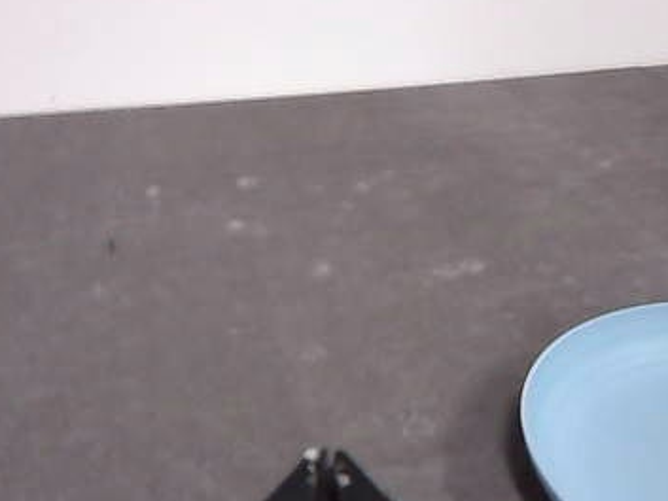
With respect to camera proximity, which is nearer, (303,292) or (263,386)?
(263,386)

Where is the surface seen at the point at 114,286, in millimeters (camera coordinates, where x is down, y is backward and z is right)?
(20, -474, -121)

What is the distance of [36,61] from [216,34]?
15.4 cm

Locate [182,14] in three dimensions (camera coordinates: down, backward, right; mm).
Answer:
(-202, -753, -130)

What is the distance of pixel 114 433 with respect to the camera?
0.358 metres

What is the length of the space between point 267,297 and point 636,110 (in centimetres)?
43.6

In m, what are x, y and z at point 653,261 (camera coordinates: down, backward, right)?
(0.007, -0.500, 0.185)

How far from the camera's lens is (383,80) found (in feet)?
2.698

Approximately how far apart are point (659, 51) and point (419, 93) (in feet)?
0.872

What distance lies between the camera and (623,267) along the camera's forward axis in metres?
0.495

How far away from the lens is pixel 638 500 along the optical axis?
316 mm

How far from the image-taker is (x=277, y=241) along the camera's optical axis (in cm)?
52.7

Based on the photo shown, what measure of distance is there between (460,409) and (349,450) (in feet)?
0.188

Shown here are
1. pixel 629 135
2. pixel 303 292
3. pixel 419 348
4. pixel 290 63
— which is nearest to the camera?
pixel 419 348

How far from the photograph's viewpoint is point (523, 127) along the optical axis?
2.348 ft

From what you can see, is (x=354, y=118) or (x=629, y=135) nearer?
(x=629, y=135)

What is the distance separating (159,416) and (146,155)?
1.092 ft

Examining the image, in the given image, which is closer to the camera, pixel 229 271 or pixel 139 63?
pixel 229 271

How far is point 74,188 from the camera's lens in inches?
23.71

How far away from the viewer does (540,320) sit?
1.453 feet

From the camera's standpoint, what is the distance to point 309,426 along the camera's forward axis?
364 millimetres

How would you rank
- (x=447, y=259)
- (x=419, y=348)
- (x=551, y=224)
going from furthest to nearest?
(x=551, y=224)
(x=447, y=259)
(x=419, y=348)

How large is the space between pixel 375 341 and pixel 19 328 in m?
0.180
